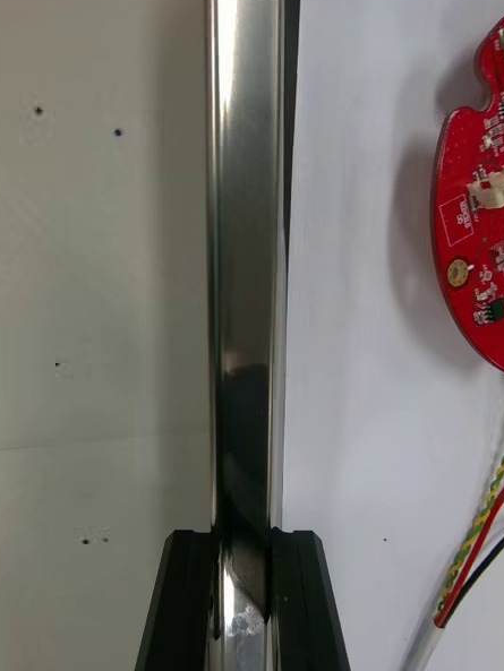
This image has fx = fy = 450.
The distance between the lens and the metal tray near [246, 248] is 8 centimetres.
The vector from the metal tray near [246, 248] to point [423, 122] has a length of 7 centimetres.
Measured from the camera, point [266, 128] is 8 centimetres away.
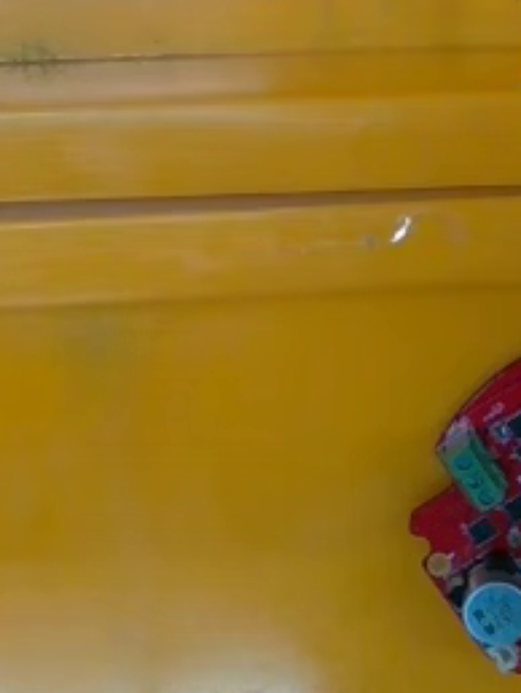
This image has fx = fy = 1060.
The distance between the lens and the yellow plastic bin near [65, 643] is 28 centimetres.
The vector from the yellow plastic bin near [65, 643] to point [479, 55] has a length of 18 centimetres.
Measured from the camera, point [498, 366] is 25 centimetres away.
